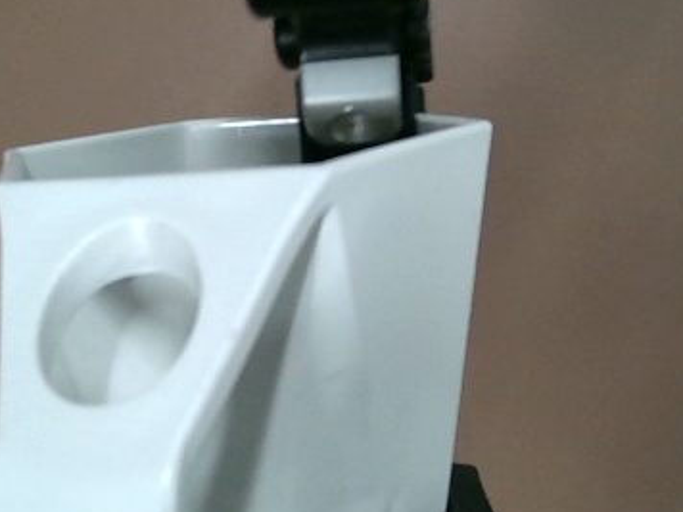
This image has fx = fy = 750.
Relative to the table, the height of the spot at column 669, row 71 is 0 inches.
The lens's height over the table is 22 inches.
